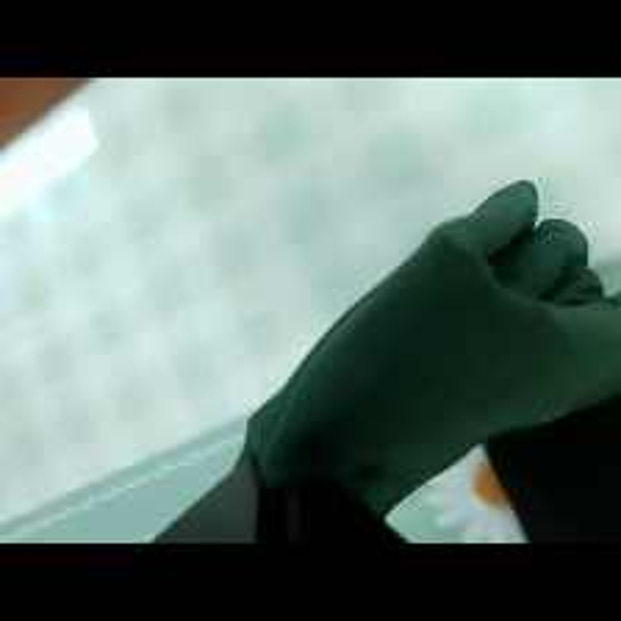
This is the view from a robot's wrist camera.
How far is point (223,317) from me, looking through this camera? Use cm.
Answer:
About 60.9 cm
please estimate depth for point (336,95)
Use cm.
Answer:
About 55.1 cm
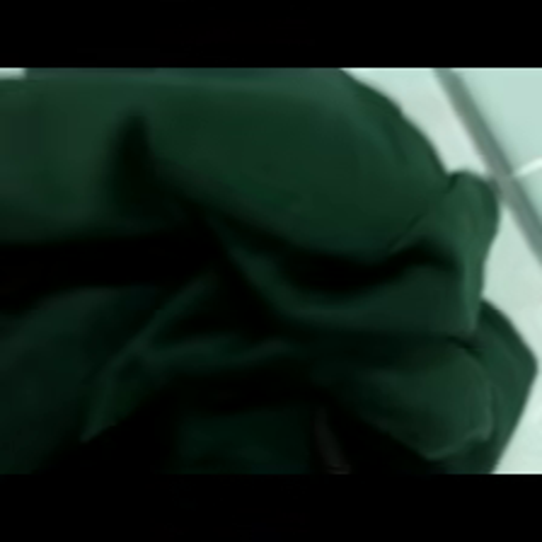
How far is point (540,303) from me, looking through this camera? Use cm.
Answer:
About 23.9 cm
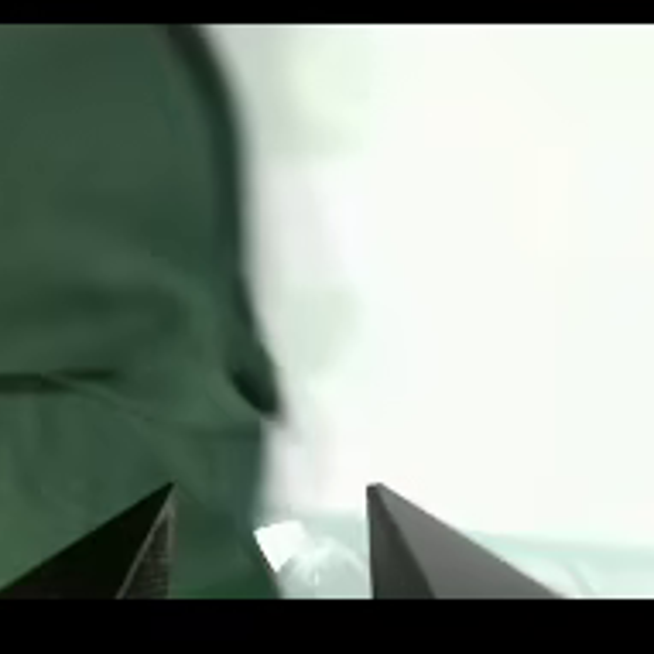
How far is point (539,344) from me, looking through this camera? Use cm.
Answer:
About 23.0 cm
